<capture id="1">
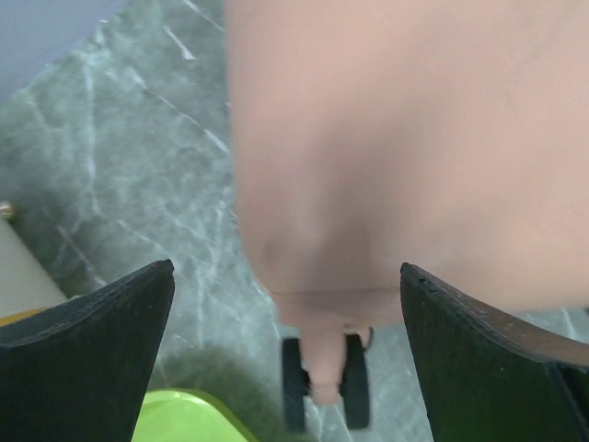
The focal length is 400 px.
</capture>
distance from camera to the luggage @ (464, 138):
192 millimeters
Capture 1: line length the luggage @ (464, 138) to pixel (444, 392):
131 millimeters
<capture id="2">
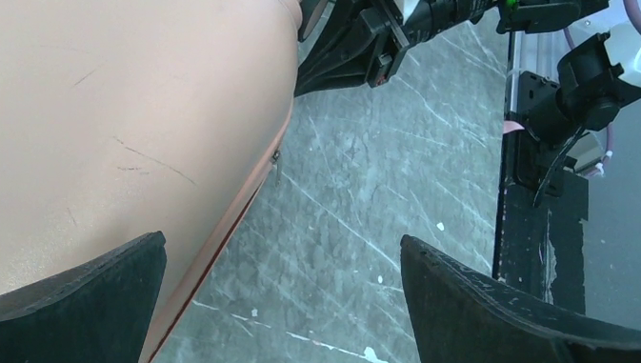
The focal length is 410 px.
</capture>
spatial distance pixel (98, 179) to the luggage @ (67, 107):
42 millimeters
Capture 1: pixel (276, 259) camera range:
201 millimeters
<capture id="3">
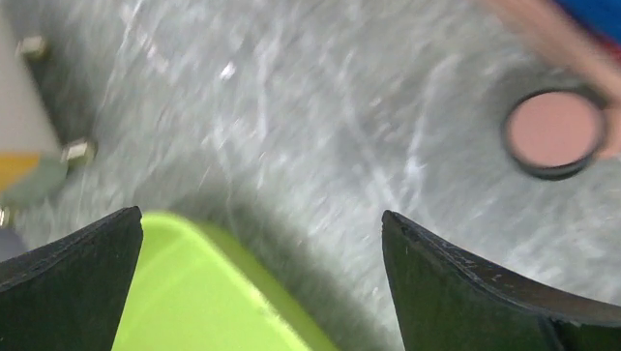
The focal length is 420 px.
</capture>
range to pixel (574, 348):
57 millimeters
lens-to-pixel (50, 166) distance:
352 millimeters
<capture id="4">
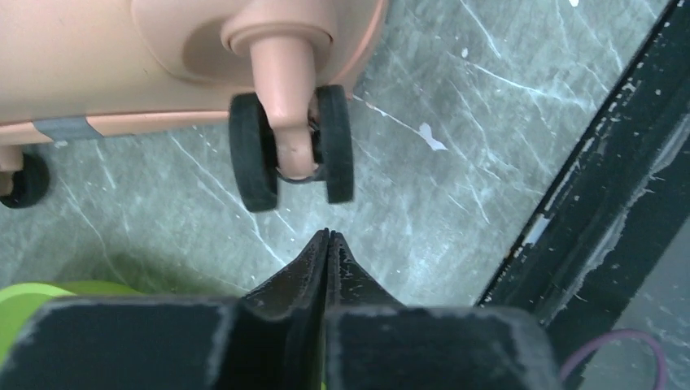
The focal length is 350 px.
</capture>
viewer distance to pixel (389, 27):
322 millimeters
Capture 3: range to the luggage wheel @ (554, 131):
266 millimeters
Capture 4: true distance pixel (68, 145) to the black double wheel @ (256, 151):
316 millimeters
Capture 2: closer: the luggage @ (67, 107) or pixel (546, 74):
the luggage @ (67, 107)
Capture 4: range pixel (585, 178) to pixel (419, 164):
157 millimeters
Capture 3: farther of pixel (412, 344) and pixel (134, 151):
pixel (134, 151)
